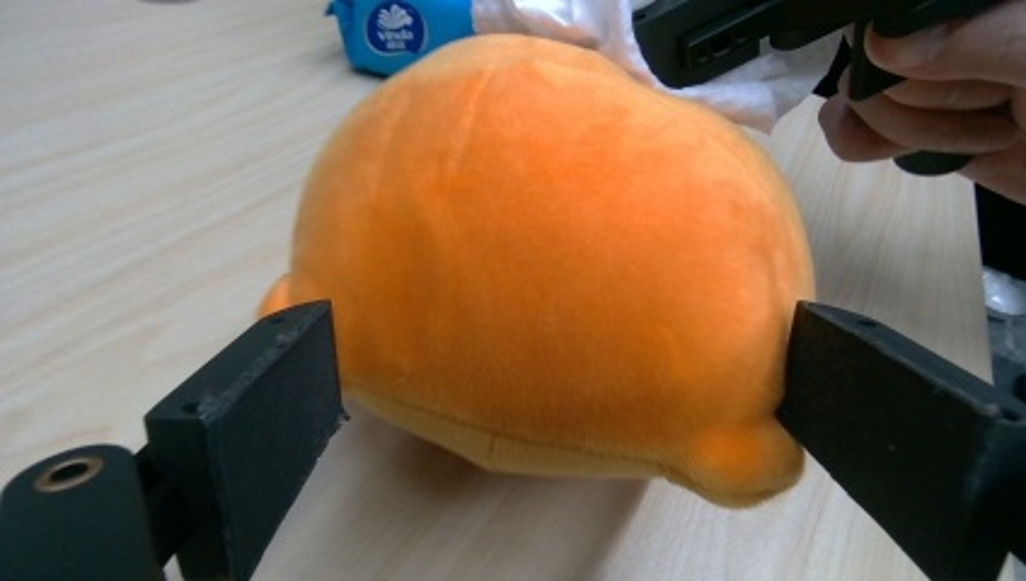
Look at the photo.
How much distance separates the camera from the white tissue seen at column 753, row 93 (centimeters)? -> about 13.7 centimeters
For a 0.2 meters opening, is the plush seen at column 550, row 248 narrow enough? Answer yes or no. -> yes
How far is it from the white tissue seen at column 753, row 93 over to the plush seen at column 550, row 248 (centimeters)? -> about 8.4 centimeters
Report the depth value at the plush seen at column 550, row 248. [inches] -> about 3.6 inches
